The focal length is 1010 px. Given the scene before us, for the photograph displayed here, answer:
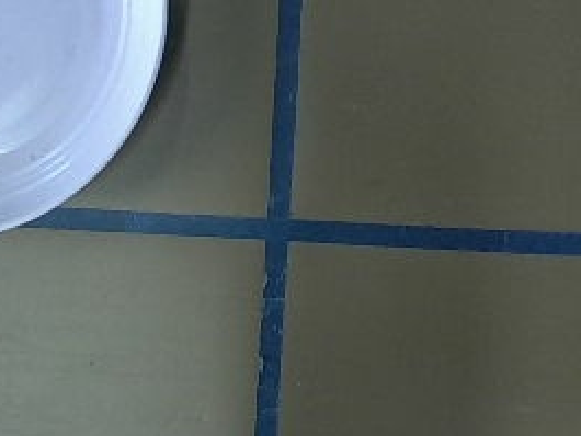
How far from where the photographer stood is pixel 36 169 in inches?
16.65

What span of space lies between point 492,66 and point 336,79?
0.066m

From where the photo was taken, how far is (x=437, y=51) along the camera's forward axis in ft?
1.433

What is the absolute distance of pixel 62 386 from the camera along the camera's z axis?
1.461 ft

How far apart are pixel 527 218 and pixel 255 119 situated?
12.3cm

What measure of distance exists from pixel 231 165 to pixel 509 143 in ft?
0.389

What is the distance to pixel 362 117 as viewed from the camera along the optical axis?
1.438 ft

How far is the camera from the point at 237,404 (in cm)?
45.1

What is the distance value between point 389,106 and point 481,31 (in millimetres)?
49

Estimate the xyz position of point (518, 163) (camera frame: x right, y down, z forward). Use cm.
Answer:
(9.6, -2.4, 44.4)

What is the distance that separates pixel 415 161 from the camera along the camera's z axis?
44.2cm

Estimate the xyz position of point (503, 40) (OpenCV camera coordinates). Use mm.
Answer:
(89, -75, 438)

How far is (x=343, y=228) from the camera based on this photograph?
17.47 inches

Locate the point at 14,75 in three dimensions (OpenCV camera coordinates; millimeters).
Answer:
(-119, -61, 426)

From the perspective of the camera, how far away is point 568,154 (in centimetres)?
44.5

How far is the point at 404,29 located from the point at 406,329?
0.424 ft

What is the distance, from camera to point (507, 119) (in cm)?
44.2

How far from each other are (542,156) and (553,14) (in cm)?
6.0
